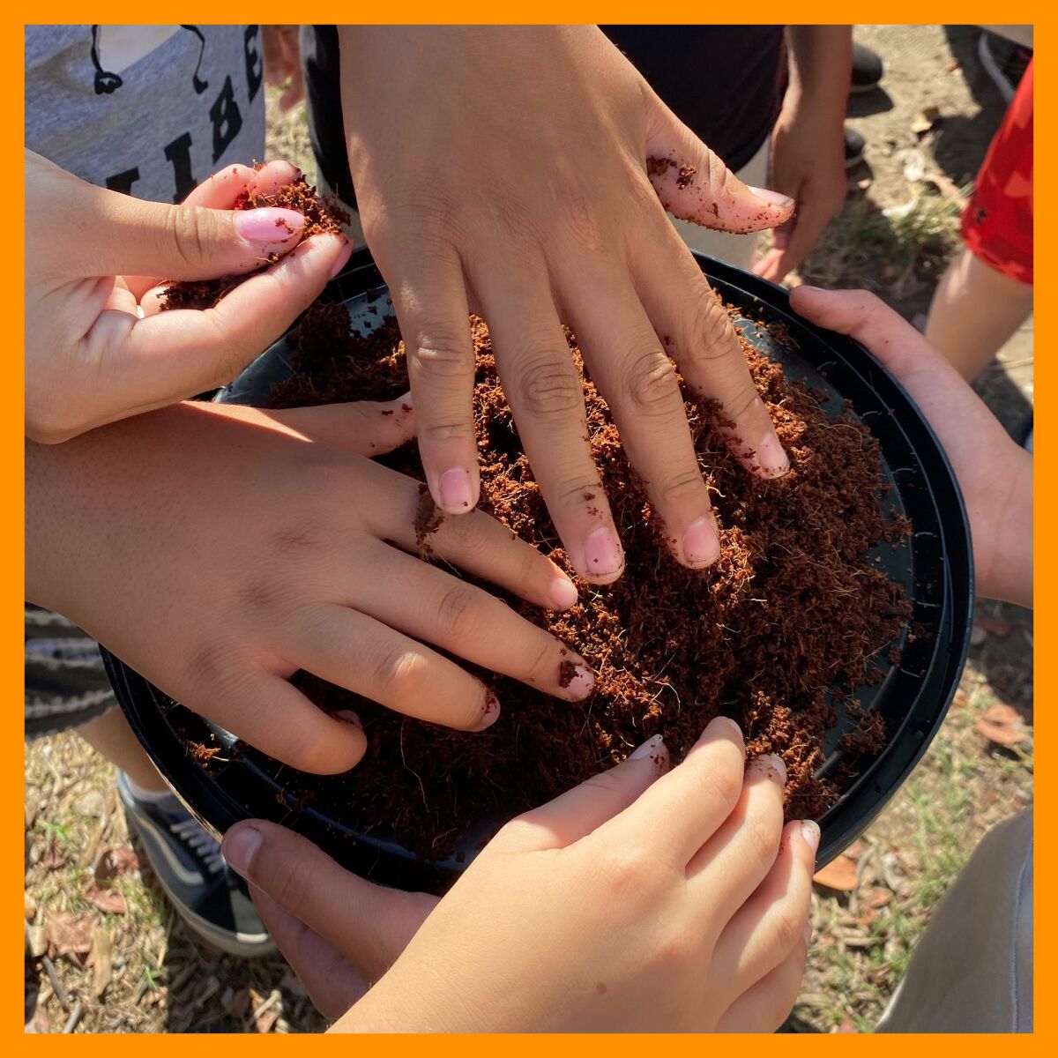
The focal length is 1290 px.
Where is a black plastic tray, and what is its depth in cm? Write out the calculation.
Location: (897, 695)
Opposite edges: (154, 758), (961, 504)
Span in pixels = √((961 − 154)² + (758 − 504)²) = 846 px
Physical span ≈ 34.7 cm
Depth = focal length × physical span / span in pixels = 1290 × 34.7 / 846 = 52.9 cm
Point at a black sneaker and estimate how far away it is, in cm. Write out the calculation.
Location: (196, 874)
Opposite edges: (120, 772), (257, 954)
Span in pixels = √((257 − 120)² + (954 − 772)²) = 228 px
Physical span ≈ 15.2 cm
Depth = focal length × physical span / span in pixels = 1290 × 15.2 / 228 = 86.0 cm
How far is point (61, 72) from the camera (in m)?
0.589
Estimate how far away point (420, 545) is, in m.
0.524
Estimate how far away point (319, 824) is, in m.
0.509
